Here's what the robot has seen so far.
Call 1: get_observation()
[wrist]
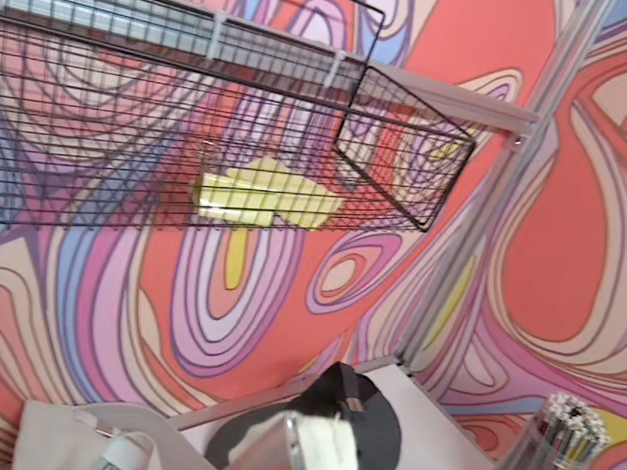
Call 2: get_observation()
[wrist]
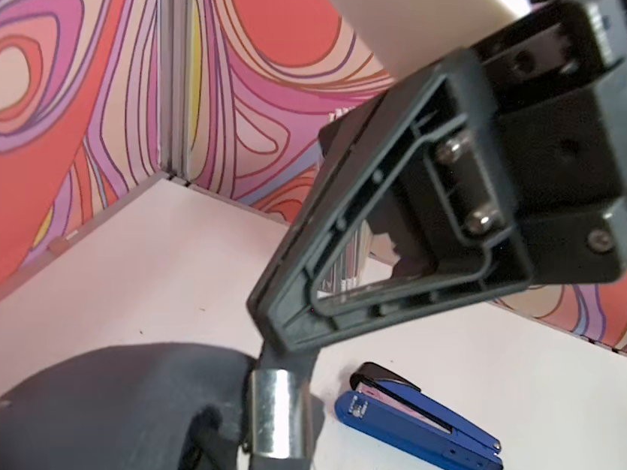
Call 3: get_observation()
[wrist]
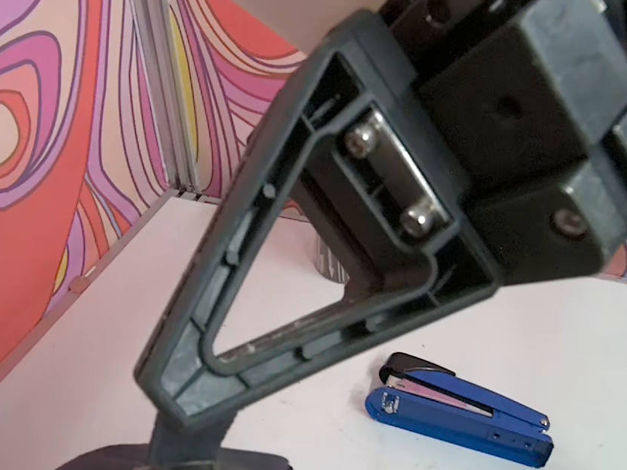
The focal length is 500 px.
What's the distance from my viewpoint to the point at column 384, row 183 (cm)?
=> 12.5
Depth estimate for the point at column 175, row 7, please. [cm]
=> 68.2
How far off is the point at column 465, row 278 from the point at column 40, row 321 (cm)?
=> 57.6
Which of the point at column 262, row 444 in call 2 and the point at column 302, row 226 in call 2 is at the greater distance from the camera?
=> point at column 302, row 226 in call 2
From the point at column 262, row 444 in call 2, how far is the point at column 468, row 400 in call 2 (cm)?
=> 45.5
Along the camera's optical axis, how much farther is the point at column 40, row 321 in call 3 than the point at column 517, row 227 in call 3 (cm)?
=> 44.9
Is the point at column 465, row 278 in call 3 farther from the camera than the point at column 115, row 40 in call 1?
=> No
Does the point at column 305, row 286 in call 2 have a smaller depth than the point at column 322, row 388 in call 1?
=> Yes
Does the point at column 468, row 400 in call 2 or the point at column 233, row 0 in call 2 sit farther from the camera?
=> point at column 233, row 0 in call 2
